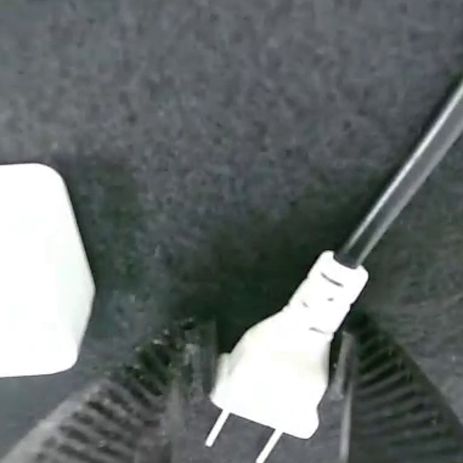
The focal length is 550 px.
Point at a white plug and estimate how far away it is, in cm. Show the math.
Location: (271, 379)
Edges: (240, 339), (327, 368)
Size in pixels = √((327 - 240)² + (368 - 339)²) = 92 px
Actual size ≈ 1.8 cm
Depth = focal length · actual size / size in pixels = 550 · 1.8 / 92 = 10.8 cm
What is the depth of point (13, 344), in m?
0.086
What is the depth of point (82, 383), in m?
0.117
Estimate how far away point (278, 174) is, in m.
0.085
